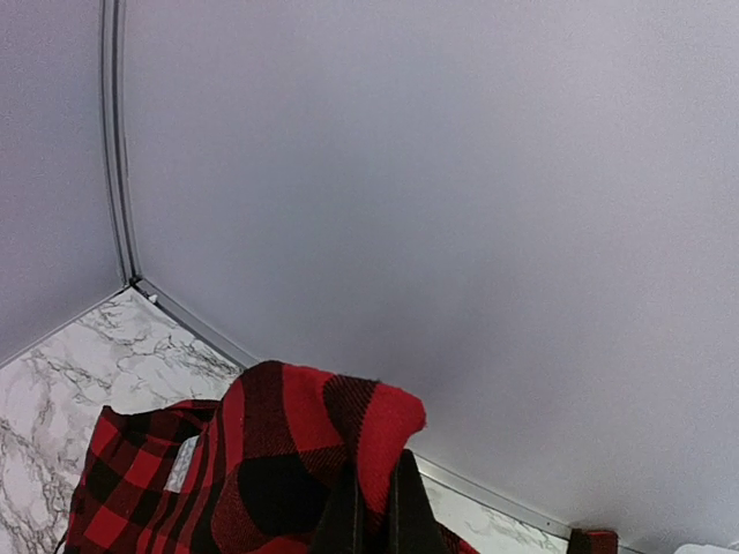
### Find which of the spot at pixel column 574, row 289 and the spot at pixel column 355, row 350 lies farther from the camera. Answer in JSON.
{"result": "spot at pixel column 355, row 350"}

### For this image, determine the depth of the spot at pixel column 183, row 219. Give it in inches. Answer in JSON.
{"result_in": 21.0}

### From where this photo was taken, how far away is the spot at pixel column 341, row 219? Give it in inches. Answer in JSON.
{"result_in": 15.5}

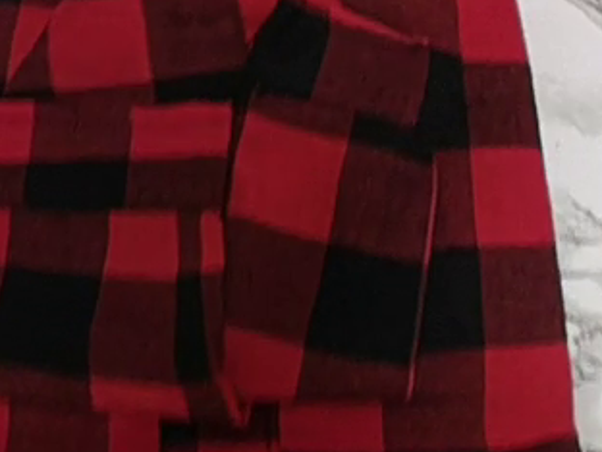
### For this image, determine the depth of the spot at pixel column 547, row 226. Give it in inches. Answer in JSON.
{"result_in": 9.9}

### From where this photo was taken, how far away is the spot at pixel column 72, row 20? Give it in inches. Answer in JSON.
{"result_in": 9.6}

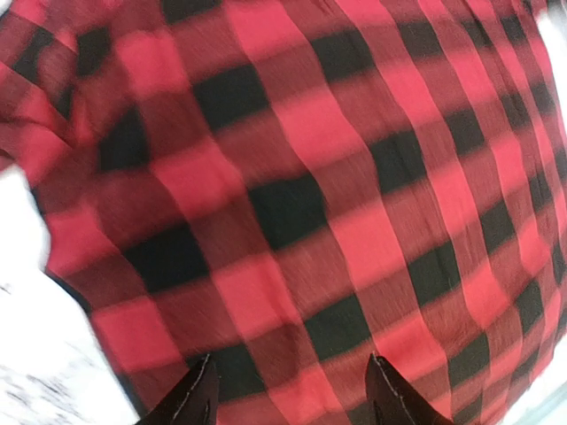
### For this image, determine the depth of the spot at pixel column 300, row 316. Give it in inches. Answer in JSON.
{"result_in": 6.6}

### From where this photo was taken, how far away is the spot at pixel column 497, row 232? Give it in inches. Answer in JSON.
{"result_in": 7.9}

